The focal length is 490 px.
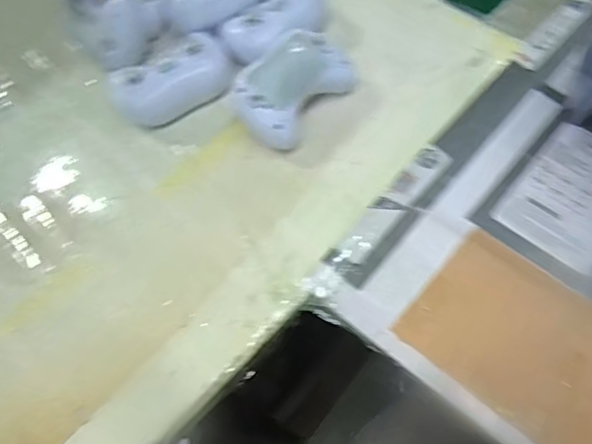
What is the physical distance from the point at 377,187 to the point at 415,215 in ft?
0.137

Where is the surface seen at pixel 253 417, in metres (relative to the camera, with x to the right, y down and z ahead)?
(-0.063, 0.312, 0.786)

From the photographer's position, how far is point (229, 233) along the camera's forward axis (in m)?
0.424

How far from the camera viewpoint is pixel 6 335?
1.426 ft

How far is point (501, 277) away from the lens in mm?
361

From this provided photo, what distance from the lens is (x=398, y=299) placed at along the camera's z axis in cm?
36.7

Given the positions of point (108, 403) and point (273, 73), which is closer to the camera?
point (108, 403)

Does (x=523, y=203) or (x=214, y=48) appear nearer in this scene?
(x=523, y=203)

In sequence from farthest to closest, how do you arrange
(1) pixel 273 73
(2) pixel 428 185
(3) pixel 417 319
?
(1) pixel 273 73, (2) pixel 428 185, (3) pixel 417 319

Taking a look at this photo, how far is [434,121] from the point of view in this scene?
1.446 ft

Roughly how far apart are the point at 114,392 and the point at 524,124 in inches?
15.78

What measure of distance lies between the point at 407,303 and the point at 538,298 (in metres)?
0.103

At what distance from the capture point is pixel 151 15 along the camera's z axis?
0.562m

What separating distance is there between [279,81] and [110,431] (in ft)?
1.015

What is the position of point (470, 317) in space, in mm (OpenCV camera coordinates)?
(137, 75, 360)

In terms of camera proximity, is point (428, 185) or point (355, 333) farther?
point (428, 185)

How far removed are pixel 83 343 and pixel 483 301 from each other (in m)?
0.313

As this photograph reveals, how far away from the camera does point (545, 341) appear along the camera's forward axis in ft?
1.123

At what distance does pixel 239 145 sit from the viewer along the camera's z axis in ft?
1.522

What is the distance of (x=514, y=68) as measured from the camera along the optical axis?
1.472 ft

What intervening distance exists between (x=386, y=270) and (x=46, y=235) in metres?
0.304

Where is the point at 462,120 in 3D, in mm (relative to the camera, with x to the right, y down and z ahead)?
(155, -94, 435)

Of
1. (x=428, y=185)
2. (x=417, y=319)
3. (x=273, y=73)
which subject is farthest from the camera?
(x=273, y=73)
